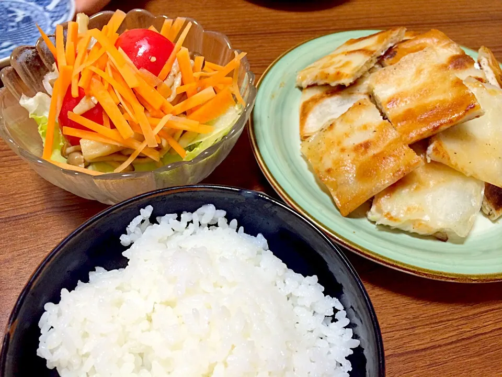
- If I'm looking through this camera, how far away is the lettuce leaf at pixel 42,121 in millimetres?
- That's 263 millimeters.
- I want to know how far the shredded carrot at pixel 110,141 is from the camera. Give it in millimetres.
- About 243 millimeters from the camera.
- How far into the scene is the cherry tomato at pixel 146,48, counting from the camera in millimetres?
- It's roughly 260 millimeters from the lens.
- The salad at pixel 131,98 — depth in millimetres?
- 244 millimeters from the camera.
